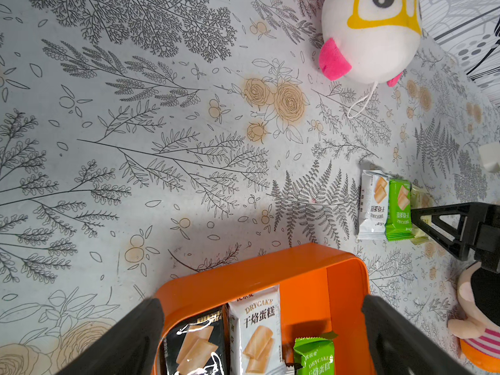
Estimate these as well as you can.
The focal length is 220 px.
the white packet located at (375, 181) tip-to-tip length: 83 millimetres.
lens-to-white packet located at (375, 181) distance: 277 millimetres.
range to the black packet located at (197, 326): 156 millimetres.
